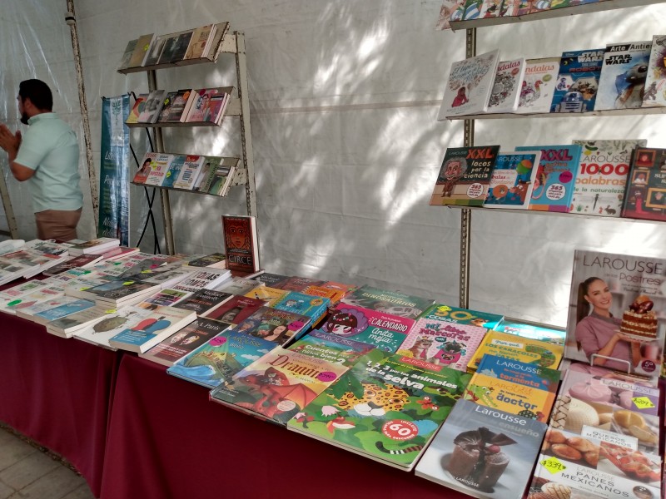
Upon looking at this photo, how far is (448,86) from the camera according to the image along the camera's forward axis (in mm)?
1666

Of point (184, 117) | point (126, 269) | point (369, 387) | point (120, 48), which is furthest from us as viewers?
point (120, 48)

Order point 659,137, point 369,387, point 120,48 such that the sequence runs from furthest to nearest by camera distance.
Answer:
point 120,48 → point 659,137 → point 369,387

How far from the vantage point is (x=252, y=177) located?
295 centimetres

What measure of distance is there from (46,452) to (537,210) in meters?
2.46

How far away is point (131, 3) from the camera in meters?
3.33

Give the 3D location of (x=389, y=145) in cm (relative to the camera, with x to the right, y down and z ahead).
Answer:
(30, -56, 248)

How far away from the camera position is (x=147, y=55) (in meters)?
2.94

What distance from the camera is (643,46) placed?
1341 millimetres

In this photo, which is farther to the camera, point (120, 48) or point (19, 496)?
point (120, 48)

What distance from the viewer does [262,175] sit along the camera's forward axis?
3.04m

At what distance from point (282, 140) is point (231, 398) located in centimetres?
202

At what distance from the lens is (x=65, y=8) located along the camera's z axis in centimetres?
382

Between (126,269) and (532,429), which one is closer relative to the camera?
(532,429)

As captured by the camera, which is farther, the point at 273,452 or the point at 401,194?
the point at 401,194

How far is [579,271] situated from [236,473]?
1.09m

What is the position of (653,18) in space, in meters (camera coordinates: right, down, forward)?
(1.22, -0.88, 1.75)

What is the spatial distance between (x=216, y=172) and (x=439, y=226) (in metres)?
1.36

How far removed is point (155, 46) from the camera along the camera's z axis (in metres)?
2.93

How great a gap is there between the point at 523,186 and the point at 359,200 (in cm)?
122

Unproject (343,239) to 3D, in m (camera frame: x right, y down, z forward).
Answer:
(0.06, -0.06, 2.77)

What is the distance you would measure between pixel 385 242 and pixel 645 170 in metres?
1.43

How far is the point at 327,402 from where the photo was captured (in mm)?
1137
